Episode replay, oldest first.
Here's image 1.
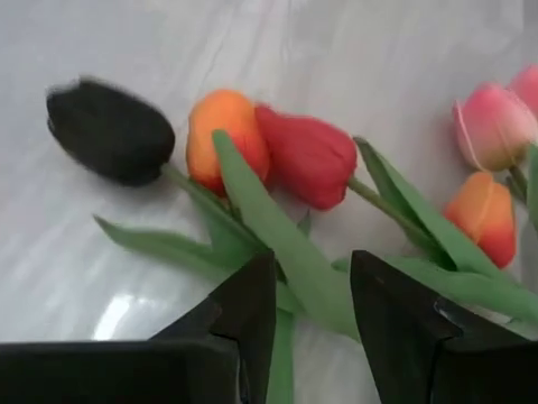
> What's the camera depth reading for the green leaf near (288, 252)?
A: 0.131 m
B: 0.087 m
A
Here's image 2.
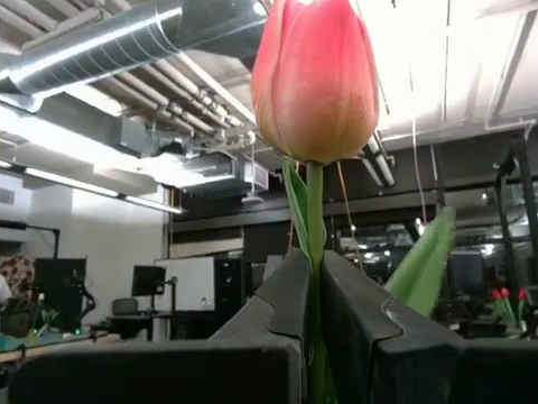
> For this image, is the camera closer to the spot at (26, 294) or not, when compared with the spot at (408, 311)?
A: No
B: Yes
A
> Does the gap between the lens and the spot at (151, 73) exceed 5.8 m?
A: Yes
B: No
B
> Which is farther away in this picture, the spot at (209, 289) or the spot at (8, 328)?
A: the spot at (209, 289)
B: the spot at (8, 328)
A
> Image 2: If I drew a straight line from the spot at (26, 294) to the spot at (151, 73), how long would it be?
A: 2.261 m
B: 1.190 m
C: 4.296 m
A
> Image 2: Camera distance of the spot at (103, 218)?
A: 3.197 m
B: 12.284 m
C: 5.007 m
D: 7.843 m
C
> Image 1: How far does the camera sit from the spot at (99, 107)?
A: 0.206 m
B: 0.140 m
B
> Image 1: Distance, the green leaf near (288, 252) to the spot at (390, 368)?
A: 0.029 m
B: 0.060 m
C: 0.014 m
B
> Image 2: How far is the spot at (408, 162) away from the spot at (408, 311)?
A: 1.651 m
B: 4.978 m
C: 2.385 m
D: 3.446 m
B
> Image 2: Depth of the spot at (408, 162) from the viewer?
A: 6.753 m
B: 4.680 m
B
